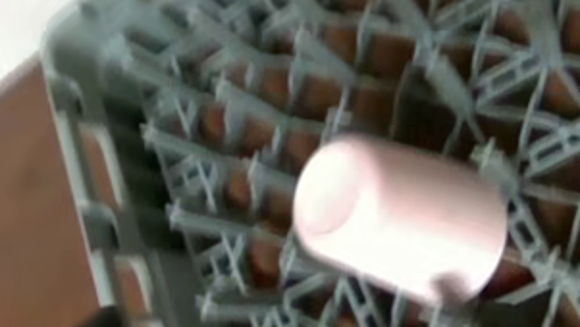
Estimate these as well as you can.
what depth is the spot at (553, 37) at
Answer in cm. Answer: 32.5cm
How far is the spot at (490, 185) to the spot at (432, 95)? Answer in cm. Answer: 8.2cm
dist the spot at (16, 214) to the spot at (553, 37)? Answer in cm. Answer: 44.1cm
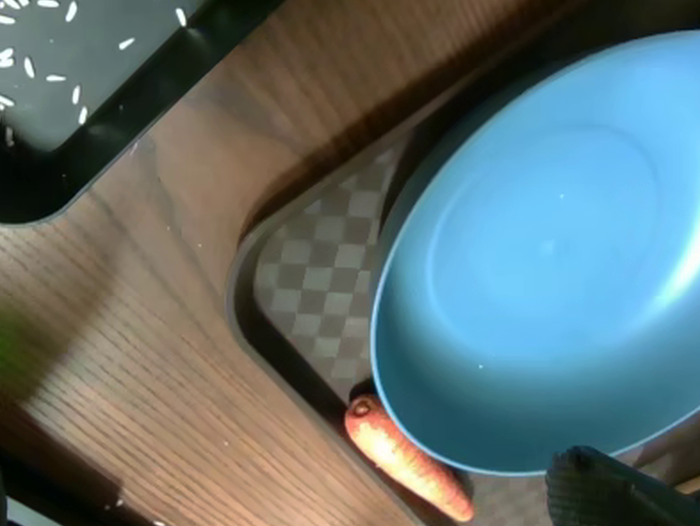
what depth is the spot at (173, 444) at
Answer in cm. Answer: 28.5cm
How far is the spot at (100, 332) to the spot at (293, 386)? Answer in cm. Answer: 9.2cm
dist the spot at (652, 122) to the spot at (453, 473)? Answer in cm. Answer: 20.3cm
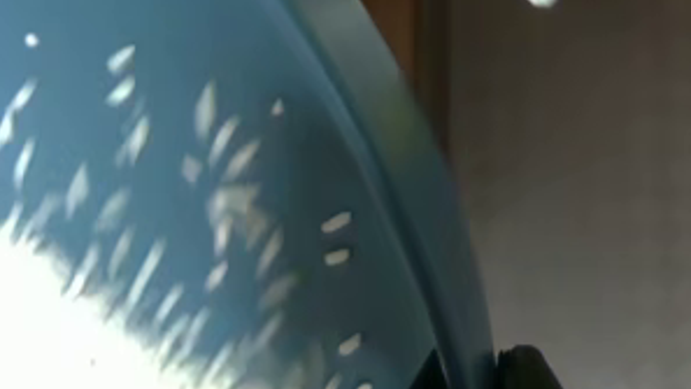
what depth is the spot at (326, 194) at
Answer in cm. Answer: 11.4cm
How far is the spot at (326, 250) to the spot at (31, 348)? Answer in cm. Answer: 6.2cm
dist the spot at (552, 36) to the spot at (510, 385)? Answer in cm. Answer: 27.1cm
